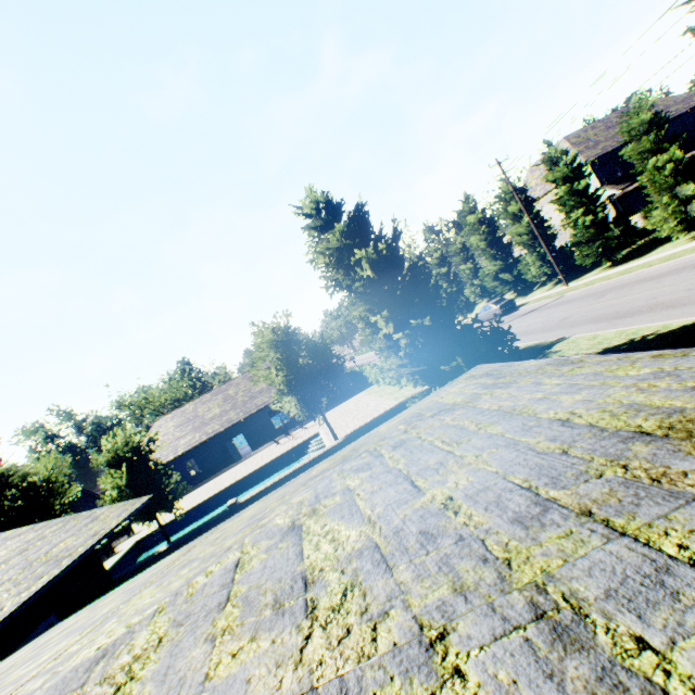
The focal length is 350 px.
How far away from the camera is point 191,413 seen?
124 ft

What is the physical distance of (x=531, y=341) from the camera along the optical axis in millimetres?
18578

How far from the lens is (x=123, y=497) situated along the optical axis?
15.0 m

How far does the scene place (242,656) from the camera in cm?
119

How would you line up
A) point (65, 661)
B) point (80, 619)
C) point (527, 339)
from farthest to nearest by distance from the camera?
1. point (527, 339)
2. point (80, 619)
3. point (65, 661)

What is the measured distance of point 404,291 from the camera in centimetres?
1163

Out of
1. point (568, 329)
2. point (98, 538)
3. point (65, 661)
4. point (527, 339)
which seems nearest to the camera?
point (65, 661)

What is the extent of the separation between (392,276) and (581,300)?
16.0 m

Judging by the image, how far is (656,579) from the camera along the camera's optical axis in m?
0.97

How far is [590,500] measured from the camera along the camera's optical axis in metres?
1.43

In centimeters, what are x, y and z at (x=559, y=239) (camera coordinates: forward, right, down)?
(3741, 2285, -1163)

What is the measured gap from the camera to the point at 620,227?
80.8 feet

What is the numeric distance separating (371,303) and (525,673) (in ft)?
38.2

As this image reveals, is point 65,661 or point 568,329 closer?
point 65,661

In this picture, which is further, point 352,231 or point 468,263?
point 468,263

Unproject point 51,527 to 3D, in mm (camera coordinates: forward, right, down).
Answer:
(9328, -7943, 4824)

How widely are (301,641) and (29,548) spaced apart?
10435mm

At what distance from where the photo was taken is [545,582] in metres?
1.08

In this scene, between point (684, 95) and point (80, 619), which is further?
point (684, 95)

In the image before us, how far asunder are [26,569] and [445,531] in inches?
360

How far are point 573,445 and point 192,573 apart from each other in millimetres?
2342

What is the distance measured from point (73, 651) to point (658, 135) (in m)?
30.5

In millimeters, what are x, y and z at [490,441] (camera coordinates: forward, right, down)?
(2449, 1006, 662)
